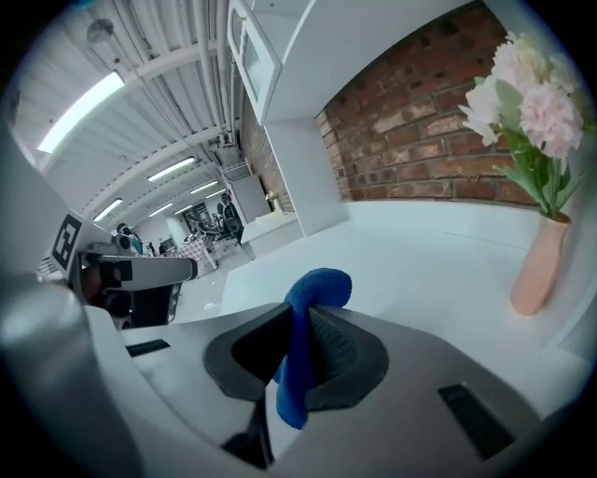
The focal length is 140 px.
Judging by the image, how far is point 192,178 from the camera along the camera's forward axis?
11.925 feet

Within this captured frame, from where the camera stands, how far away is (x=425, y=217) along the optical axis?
1.032 ft

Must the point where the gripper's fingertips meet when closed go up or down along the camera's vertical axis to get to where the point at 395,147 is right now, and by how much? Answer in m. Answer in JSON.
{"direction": "up", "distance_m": 0.340}

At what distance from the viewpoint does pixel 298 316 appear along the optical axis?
97 mm

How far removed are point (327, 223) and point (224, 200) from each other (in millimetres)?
4339

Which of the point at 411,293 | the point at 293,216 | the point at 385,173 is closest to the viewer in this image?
the point at 411,293

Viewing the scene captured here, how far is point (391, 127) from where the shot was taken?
34.1 centimetres

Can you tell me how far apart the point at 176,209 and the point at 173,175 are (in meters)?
1.059

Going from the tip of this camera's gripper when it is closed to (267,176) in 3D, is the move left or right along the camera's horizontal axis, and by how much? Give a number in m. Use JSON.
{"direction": "left", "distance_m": 0.477}

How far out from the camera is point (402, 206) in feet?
1.229

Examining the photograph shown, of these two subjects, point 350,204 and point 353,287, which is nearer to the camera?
point 353,287

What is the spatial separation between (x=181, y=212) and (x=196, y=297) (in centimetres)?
303.3

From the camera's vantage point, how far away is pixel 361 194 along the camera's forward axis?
611 millimetres

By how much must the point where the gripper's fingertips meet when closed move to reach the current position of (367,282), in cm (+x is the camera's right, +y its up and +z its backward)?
(14.0, -3.9, -14.6)

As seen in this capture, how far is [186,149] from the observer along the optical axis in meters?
2.499

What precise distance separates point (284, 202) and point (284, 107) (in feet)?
4.462

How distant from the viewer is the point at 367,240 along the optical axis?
39.9cm

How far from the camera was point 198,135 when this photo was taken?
87.01 inches

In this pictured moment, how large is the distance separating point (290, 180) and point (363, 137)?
0.335 m

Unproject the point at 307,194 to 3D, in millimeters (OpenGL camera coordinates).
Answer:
(33, 171, -585)

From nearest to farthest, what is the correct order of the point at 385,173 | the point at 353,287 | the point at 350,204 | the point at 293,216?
the point at 353,287 < the point at 385,173 < the point at 350,204 < the point at 293,216

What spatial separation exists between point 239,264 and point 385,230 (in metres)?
2.833

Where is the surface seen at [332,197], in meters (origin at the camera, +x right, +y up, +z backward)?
(0.151, 0.173, -0.629)

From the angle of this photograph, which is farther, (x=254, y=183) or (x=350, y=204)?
(x=254, y=183)

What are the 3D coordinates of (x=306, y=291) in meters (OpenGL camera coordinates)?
(0.005, -0.042, -0.100)

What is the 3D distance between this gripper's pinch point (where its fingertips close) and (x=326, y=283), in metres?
0.032
